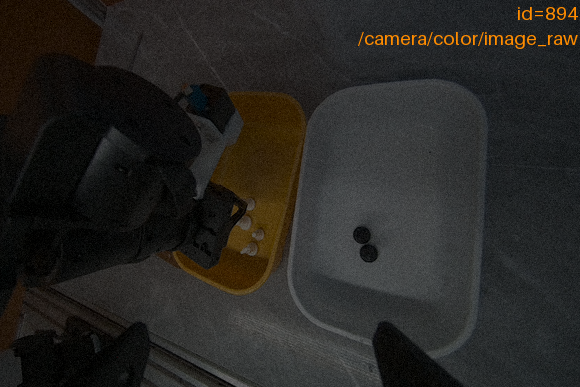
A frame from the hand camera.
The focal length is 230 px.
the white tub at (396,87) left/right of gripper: right
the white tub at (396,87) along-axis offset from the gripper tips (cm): 20.2
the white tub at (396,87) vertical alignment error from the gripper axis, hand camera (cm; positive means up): 7.6
